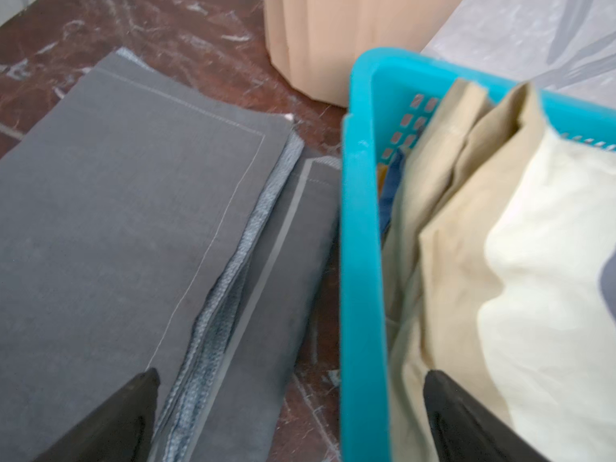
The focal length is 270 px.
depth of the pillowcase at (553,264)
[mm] 175 millimeters
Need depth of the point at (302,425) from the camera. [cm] 17.5 centimeters
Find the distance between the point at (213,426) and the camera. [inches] 5.9 inches
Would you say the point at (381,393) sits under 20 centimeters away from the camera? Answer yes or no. yes
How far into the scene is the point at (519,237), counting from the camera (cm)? 16.9 centimeters
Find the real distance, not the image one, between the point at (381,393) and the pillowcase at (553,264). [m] 0.148 meters
